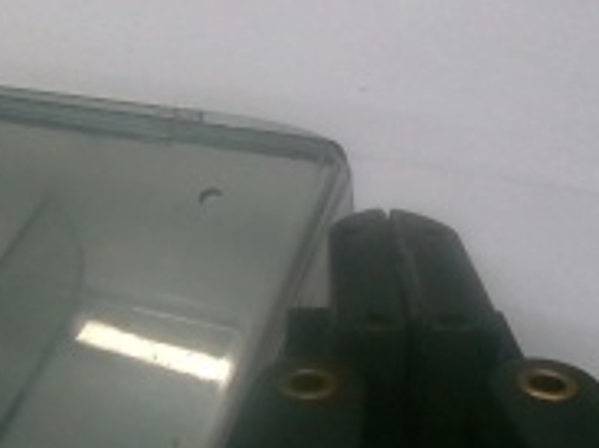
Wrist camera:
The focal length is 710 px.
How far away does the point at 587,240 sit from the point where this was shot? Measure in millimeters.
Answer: The image puts the point at 587,240 at a depth of 150 mm.
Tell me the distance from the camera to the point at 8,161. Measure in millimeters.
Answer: The estimated depth of the point at 8,161 from the camera is 191 mm.
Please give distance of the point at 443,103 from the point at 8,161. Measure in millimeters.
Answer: Taking depth into account, the point at 443,103 and the point at 8,161 are 115 mm apart.
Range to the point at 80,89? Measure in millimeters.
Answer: From the viewpoint of this photo, the point at 80,89 is 208 mm away.
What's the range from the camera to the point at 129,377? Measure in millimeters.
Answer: The estimated depth of the point at 129,377 from the camera is 143 mm.
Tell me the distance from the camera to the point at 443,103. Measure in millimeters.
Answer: Seen from the camera, the point at 443,103 lies at a depth of 184 mm.
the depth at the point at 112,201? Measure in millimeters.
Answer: The distance between the lens and the point at 112,201 is 176 mm.
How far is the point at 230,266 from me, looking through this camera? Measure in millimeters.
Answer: Measured from the camera, the point at 230,266 is 156 mm away.
